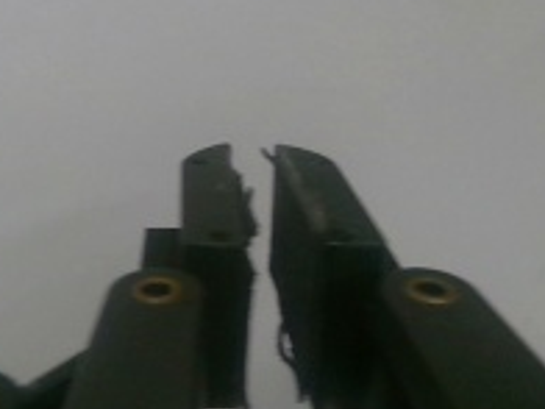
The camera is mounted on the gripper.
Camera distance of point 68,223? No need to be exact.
16 cm
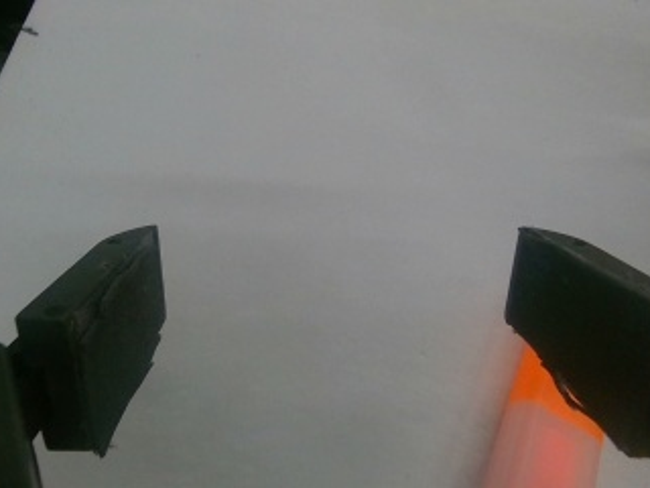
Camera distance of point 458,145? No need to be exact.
21 cm
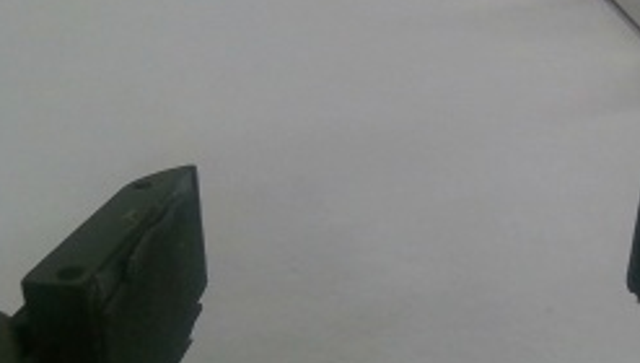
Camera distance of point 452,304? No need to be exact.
15 cm
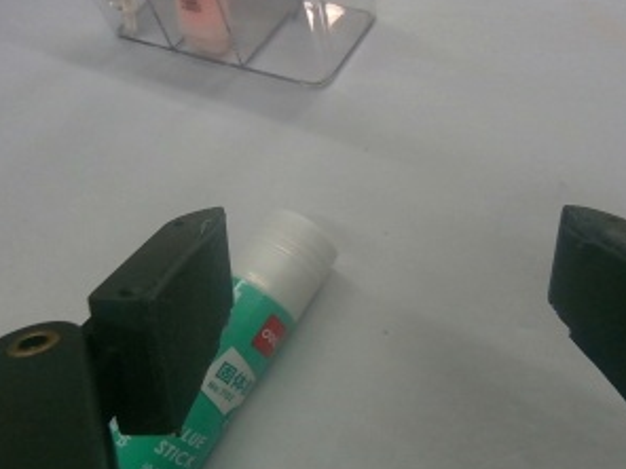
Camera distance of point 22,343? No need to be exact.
7 cm
